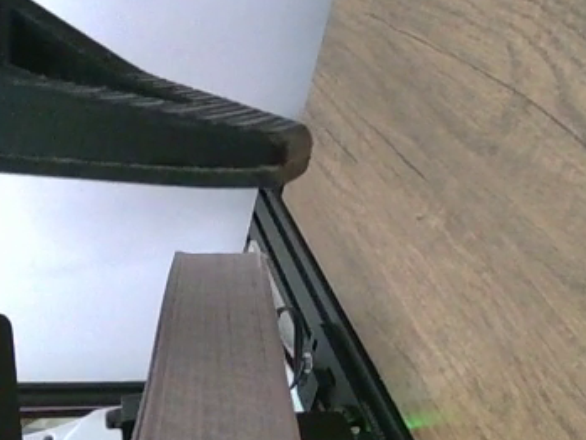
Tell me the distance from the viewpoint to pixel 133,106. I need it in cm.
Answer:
Close to 7.5 centimeters.
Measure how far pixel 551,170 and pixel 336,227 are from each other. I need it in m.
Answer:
Close to 0.208 meters.
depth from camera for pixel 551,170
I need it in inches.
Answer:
I'd estimate 11.3 inches.
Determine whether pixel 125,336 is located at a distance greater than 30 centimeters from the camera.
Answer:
Yes.
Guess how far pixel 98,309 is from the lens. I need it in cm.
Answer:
The camera is 66.8 centimeters from pixel 98,309.
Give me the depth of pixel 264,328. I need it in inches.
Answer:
I'd estimate 4.1 inches.
